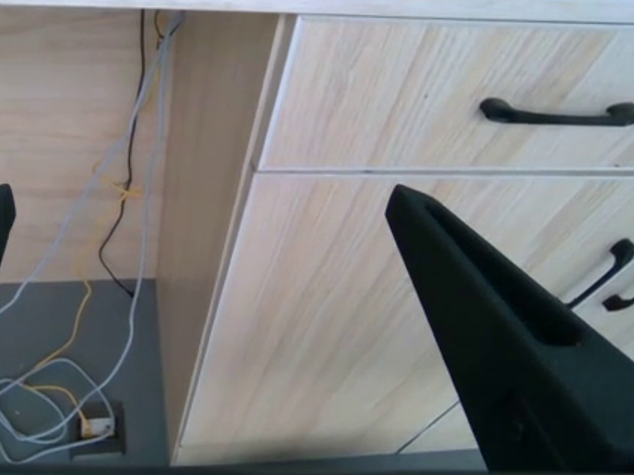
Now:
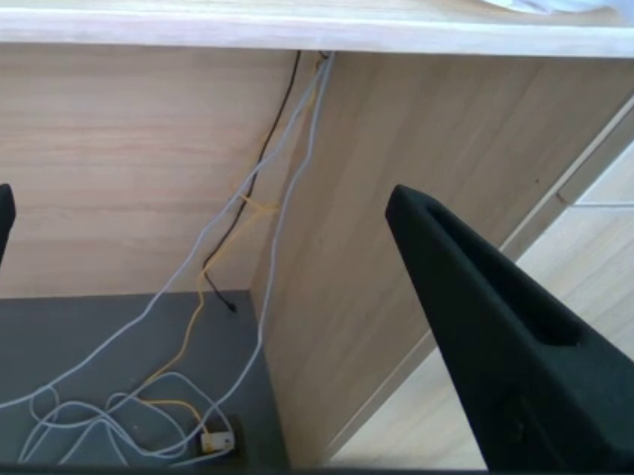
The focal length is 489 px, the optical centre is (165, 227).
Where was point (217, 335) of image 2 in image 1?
[114, 323]
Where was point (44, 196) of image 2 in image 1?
out of view
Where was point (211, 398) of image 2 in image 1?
[96, 383]
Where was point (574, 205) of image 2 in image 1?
[269, 172]
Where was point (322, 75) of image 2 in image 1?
[162, 54]
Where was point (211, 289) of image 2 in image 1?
[108, 277]
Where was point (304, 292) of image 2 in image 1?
[170, 277]
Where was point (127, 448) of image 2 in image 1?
[5, 433]
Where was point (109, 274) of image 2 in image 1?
[9, 260]
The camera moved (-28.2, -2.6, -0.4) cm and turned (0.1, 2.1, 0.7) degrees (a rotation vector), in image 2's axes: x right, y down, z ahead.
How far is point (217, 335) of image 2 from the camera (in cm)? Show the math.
In image 1: (114, 323)
Lens distortion: small
Without the rotation = (114, 323) rotated by (-0.1, -2.1, -0.7) degrees = (97, 325)
Shift in x = 97 - 217 = -120 px
Pixels from centre = 97 - 165 = -68 px
Depth = (focal length × move right - pixels from centre × move ahead) / shift = (489 × (-28.2) - (-68) × (-0.4)) / (-120) = (-13789.8 - 27.2) / (-120) = -13817 / (-120) = 115.1 cm
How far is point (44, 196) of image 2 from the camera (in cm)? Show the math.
In image 1: out of view, so can't triangulate
Depth by eye ≈ 94.6 cm
